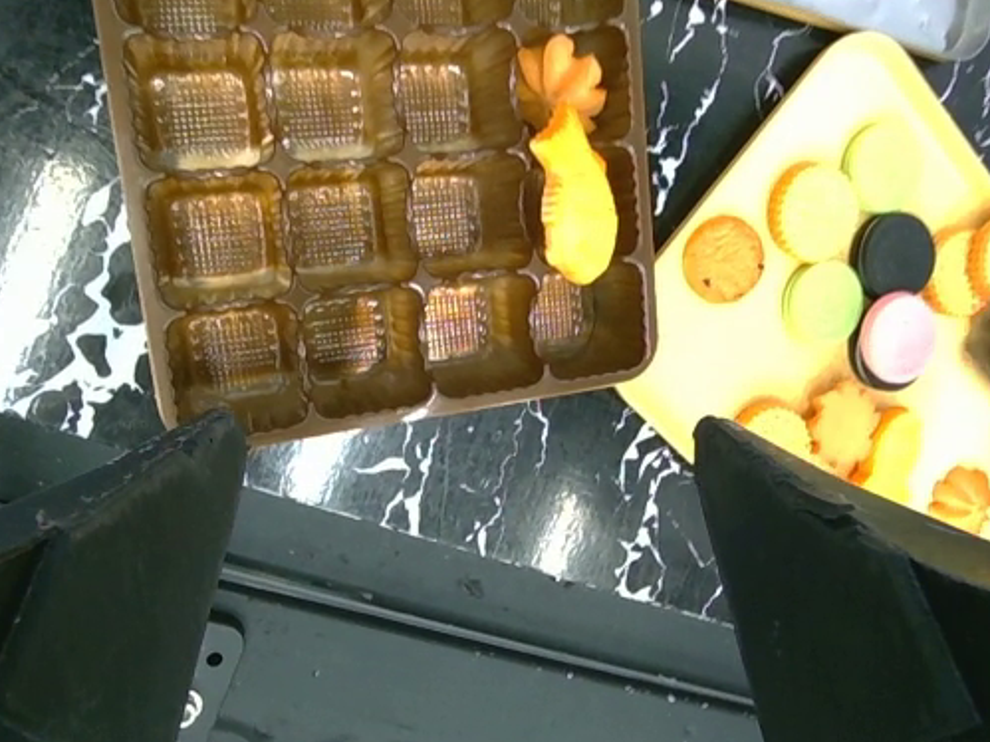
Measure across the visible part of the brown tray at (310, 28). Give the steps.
True size ≈ 17.9 cm
Edges: (119, 161), (641, 96)
Apparent size = sqrt((641 - 119)^2 + (161 - 96)^2) = 526 px
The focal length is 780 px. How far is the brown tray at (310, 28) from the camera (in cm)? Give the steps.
Depth = focal length * true size / apparent size = 780 * 17.9 / 526 = 26.5 cm
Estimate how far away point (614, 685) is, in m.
0.379
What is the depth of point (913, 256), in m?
0.389
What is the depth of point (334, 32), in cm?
28.3
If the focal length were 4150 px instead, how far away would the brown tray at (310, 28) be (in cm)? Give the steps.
Depth = focal length * true size / apparent size = 4150 * 17.9 / 526 = 141.2 cm
